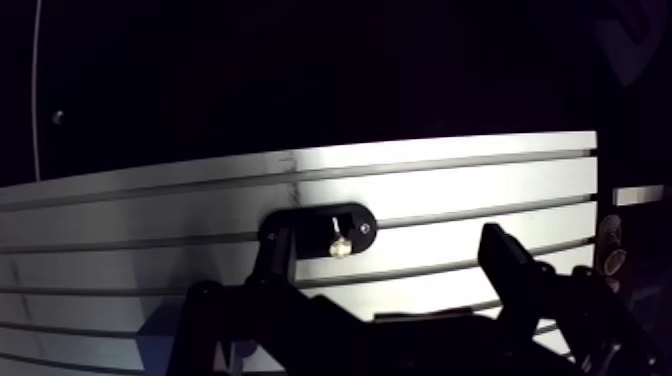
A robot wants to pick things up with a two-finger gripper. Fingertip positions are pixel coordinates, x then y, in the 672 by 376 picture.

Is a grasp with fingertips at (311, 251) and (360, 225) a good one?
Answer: Yes

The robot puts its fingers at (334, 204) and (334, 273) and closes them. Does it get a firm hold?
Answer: Yes

